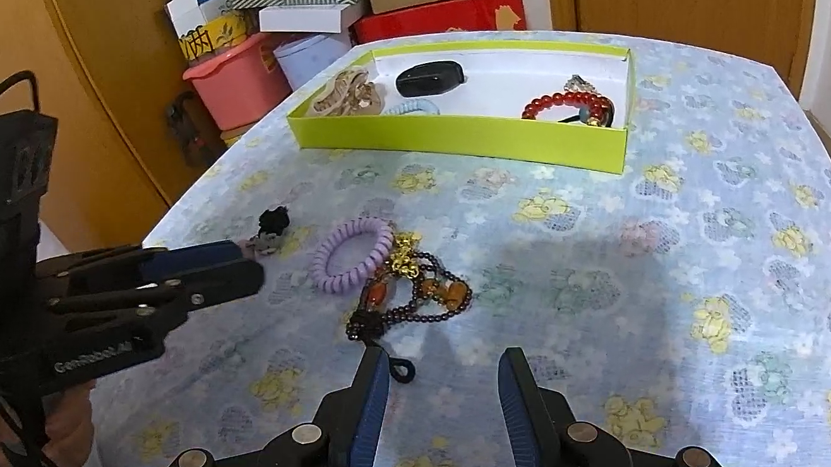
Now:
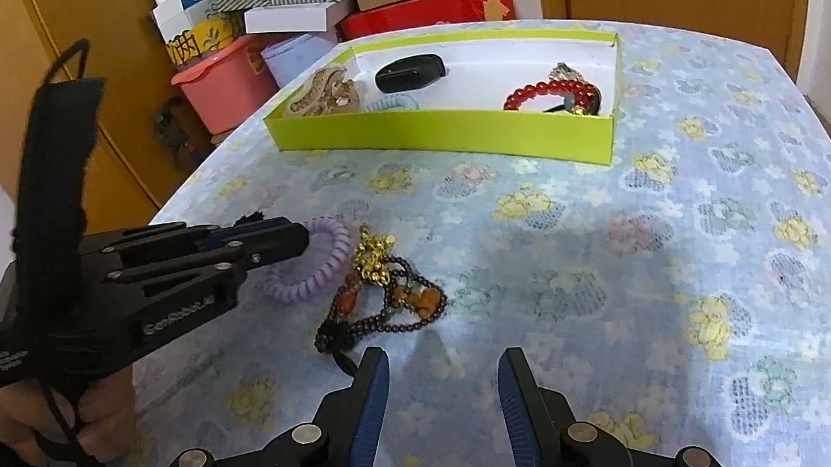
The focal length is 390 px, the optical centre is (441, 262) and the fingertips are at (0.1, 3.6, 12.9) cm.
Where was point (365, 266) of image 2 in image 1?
[395, 260]
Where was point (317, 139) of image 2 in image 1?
[341, 138]
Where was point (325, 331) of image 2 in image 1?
[357, 319]
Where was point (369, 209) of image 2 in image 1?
[395, 208]
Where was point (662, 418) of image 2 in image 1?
[671, 404]
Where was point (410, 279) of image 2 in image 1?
[438, 274]
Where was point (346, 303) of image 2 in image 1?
[377, 294]
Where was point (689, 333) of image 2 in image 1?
[694, 328]
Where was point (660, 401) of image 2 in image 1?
[669, 389]
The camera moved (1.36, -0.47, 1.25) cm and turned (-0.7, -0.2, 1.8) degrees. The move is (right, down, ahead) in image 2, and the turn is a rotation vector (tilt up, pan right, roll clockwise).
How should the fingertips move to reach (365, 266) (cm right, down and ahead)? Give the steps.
In image 1: (395, 260)
Lens distortion: small
Corrected for the turn = (395, 260) rotated by (0.7, 0.2, -1.8) degrees = (396, 257)
Parallax in x = 396 - 365 = 31 px
Pixels from centre = 396 - 441 = -45 px
Depth = (focal length * move right - pixels from centre * move ahead) / parallax = (390 * 1.36 - (-45) * 1.25) / 31 = (530.4 - (-56.25)) / 31 = 586.65 / 31 = 18.9 cm
Right of the camera = (x - centre x) * depth / focal length = (365 - 441) * 18.9 / 390 = -3.7 cm
Down from the camera = (y - centre y) * depth / focal length = (266 - 262) * 18.9 / 390 = 0.2 cm
Offset = (right, down, depth) - fingertips = (-3.7, 0.2, 18.9) - (0.1, 3.6, 12.9) = (-3.8, -3.4, 6.0) cm
Between the fingers? no
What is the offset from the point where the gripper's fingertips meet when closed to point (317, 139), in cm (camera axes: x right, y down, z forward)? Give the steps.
In image 1: (341, 138)
Lens distortion: too large to triangulate
Estimated depth ≈ 28.6 cm
Right of the camera ≈ -9.7 cm
Down from the camera ≈ -9.7 cm
Offset = (right, down, depth) - fingertips = (-9.7, -9.7, 28.6) - (0.1, 3.6, 12.9) = (-9.8, -13.3, 15.7) cm
Between the fingers? no
